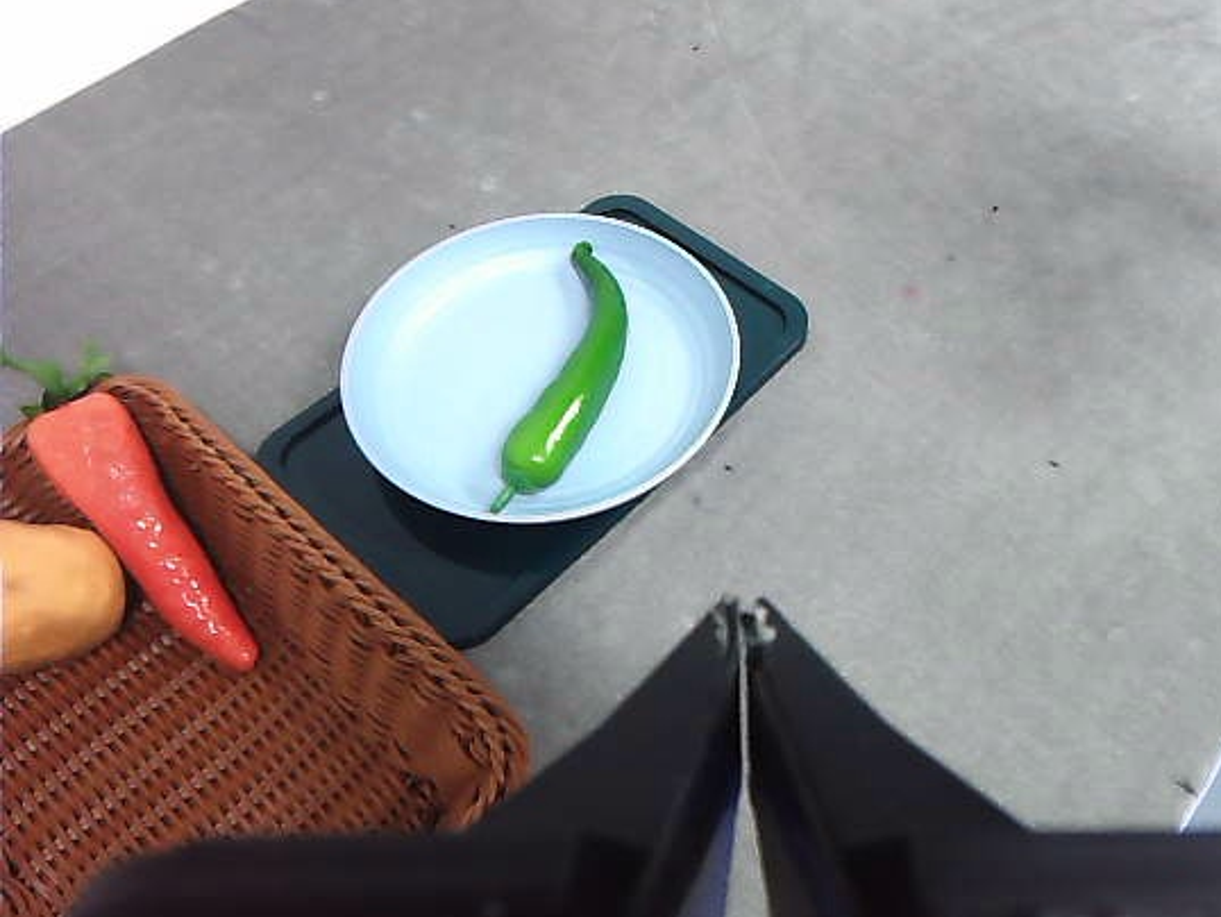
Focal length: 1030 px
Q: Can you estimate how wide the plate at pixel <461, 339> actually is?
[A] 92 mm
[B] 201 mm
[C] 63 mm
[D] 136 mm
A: B
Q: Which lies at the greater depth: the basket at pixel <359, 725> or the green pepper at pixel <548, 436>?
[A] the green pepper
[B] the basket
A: A
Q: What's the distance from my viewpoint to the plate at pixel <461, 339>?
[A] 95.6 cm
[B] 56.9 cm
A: B
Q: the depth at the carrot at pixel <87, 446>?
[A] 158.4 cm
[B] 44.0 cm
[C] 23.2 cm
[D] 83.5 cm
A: B
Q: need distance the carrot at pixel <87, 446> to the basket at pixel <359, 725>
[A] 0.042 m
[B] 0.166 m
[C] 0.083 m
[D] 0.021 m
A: B
